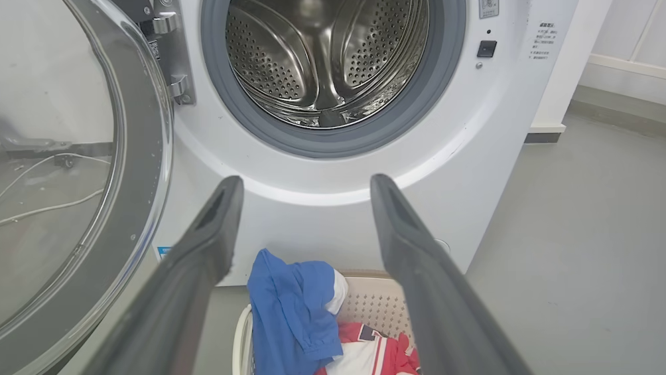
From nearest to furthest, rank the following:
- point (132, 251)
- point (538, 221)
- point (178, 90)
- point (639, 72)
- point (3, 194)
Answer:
point (3, 194), point (132, 251), point (178, 90), point (538, 221), point (639, 72)

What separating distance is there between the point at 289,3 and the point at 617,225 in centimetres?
104.2

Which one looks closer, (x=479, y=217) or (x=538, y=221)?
(x=479, y=217)

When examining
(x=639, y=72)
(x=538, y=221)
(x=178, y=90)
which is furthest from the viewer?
(x=639, y=72)

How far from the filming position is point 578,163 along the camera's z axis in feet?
3.848

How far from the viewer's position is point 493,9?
414 mm

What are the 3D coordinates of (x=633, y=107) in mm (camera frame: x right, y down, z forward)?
(1382, -369, 1508)

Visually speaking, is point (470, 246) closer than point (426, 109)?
No

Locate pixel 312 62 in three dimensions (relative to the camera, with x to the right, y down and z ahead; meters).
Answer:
(-0.051, -0.313, 0.794)

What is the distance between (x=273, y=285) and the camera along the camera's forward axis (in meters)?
0.502

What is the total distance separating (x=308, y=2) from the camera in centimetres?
71.9

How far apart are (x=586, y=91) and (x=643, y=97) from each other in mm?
229

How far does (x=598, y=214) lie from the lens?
0.958 m

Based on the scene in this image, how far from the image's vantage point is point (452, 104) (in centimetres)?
49.0

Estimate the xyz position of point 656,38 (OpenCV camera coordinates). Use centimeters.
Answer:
(141.6, -64.8, 139.3)

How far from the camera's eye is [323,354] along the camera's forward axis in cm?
48.4

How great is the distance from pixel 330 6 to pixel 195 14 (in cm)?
44.2

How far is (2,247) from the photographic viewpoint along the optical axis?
9.25 inches

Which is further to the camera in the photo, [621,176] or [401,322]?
[621,176]

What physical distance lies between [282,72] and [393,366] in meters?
0.661

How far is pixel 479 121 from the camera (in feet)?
1.633

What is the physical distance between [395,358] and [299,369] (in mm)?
138

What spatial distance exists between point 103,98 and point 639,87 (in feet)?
6.875
